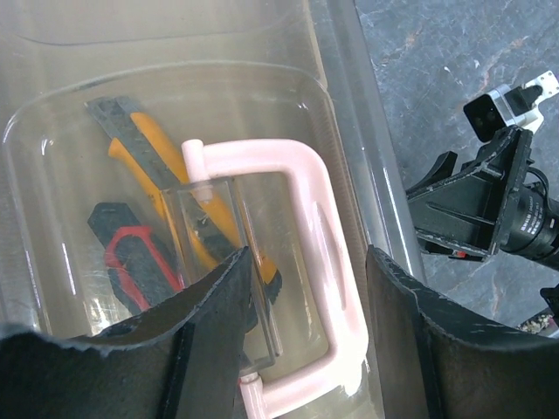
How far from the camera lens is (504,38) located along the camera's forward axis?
18.29 inches

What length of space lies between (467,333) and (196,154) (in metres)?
0.123

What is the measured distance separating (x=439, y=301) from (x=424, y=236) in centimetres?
18.1

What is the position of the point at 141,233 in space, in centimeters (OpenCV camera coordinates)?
(-7.0, 1.2, 20.1)

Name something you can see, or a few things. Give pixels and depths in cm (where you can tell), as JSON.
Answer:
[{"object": "lid", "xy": [69, 52]}, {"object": "cream handle", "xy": [329, 236], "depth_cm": 16.7}]

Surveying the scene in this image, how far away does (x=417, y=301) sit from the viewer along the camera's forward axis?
89 millimetres

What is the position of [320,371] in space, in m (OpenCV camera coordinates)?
(0.018, 0.069, 0.160)

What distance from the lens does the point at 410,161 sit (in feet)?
1.373

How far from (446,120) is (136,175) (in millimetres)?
367

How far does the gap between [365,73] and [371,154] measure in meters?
0.040

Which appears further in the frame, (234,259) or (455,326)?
(234,259)

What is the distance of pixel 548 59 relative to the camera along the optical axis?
47.8cm

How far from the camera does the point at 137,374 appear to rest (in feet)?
0.173

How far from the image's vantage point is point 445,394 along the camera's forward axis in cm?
6.1

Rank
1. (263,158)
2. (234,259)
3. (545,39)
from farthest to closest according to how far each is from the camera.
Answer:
(545,39) → (263,158) → (234,259)

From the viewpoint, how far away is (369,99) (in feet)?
0.591

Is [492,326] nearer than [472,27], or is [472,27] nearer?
[492,326]

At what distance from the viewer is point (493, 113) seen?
305 mm
